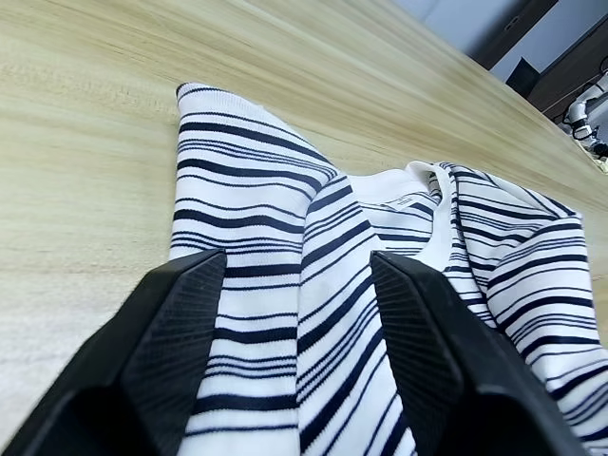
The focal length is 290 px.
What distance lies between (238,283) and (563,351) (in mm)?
175

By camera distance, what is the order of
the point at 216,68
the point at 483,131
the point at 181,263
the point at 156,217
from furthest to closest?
the point at 483,131
the point at 216,68
the point at 156,217
the point at 181,263

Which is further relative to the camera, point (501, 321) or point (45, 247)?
point (501, 321)

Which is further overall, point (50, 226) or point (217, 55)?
point (217, 55)

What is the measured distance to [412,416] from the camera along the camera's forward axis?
7.0 centimetres

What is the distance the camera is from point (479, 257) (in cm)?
20.1

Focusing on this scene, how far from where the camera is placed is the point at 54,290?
8.7 cm

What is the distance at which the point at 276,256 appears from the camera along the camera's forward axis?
115 millimetres

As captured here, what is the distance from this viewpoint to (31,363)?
0.256 feet

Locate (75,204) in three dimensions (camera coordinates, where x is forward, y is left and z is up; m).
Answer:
(0.101, 0.081, 0.014)

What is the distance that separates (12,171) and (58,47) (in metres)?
0.075

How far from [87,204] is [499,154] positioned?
435 millimetres

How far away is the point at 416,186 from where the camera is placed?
220 millimetres

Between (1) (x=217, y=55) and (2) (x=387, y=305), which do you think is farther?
(1) (x=217, y=55)

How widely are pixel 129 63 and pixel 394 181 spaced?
174 mm

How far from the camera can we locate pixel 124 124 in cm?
12.6

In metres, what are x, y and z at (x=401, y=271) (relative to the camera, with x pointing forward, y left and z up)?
(0.076, -0.025, -0.007)

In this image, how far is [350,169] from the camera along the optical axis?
0.195 meters

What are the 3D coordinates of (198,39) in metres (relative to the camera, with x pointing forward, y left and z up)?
(0.184, 0.069, 0.131)

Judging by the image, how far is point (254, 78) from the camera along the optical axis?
0.635ft

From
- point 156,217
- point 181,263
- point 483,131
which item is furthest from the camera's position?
point 483,131

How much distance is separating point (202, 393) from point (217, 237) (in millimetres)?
54

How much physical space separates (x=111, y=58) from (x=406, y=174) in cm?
19.6
